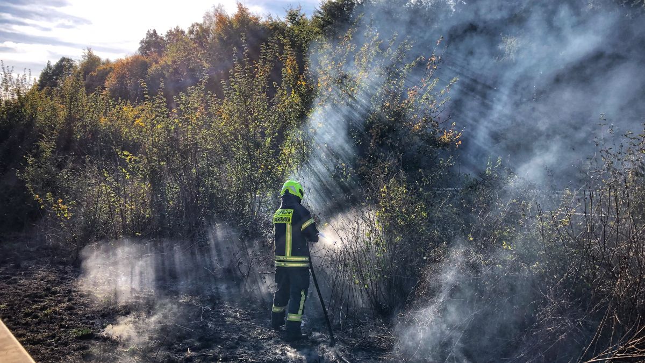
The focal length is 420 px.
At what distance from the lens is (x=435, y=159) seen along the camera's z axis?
29.1ft

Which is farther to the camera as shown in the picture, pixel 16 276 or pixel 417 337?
pixel 16 276

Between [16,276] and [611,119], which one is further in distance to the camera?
[611,119]

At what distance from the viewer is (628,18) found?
18.6m

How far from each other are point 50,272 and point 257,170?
3906mm

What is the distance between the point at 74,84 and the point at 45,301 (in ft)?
26.5

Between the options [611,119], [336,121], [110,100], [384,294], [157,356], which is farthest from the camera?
[611,119]

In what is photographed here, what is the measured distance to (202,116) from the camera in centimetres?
809

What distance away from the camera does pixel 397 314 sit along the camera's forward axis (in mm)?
5098

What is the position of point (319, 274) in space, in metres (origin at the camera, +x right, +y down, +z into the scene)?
(-0.05, 1.42, 6.47)

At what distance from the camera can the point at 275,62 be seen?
14719 mm

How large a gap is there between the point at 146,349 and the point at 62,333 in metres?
1.08

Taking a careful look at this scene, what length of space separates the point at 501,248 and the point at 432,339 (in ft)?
4.58

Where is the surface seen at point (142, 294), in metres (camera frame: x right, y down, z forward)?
(-2.66, 1.68, 6.28)

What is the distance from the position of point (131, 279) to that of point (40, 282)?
1.33 metres

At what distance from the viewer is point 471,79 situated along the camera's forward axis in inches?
813

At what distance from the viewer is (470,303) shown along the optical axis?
15.4 feet

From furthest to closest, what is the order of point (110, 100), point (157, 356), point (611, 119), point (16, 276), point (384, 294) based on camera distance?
point (611, 119)
point (110, 100)
point (16, 276)
point (384, 294)
point (157, 356)

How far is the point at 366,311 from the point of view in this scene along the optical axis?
559 cm

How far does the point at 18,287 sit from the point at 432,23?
20.7 metres

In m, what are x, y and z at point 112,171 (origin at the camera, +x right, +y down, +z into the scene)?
(-4.12, -0.20, 8.31)

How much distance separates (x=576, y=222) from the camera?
5.18m

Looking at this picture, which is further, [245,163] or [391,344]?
[245,163]
